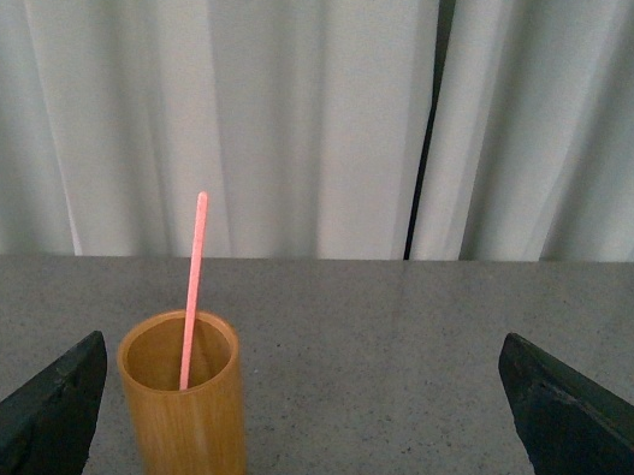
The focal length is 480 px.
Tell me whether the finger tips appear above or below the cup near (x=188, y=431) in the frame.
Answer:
The finger tips appear above the cup near (x=188, y=431) in the frame.
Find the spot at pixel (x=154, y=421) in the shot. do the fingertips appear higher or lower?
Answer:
The fingertips are higher in the shot.
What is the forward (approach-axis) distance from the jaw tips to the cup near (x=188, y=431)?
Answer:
4.8 inches ahead.
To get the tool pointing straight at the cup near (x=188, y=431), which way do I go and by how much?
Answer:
2.0 inches left and 7.3 inches down to line up with the cup near (x=188, y=431).
